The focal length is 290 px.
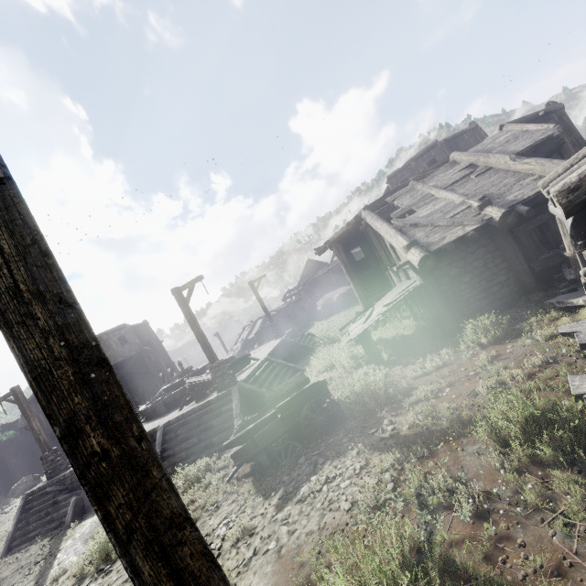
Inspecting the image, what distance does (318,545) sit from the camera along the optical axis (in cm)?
443

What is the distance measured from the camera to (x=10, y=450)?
30.8 m

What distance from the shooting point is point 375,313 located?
10.6m

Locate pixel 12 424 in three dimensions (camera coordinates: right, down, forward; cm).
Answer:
(-2959, 1385, 3089)

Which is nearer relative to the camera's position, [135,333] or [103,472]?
[103,472]

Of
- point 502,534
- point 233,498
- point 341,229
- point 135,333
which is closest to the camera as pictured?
point 502,534

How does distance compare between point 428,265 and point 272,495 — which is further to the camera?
point 428,265

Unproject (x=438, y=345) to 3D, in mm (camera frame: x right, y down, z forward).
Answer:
(4543, 1648, 9172)

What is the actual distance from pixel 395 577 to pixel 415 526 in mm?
901

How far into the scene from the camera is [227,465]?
881 cm

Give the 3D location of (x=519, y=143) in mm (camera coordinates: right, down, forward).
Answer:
(8943, -5908, 11562)

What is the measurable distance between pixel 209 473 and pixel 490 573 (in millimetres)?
7543

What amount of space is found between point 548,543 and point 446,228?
8605 mm

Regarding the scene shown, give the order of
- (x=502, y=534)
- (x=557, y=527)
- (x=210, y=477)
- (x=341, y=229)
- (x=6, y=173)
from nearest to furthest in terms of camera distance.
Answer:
(x=6, y=173) → (x=557, y=527) → (x=502, y=534) → (x=210, y=477) → (x=341, y=229)

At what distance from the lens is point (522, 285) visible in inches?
361

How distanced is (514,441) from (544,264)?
7.31 metres

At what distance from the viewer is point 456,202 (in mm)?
10648

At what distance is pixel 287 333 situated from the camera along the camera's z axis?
2075 cm

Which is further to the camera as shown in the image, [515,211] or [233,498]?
[515,211]

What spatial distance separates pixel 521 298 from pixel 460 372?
3653mm

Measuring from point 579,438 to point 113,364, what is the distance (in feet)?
105

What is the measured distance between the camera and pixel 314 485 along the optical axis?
573 centimetres

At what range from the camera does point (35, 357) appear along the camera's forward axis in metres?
1.23
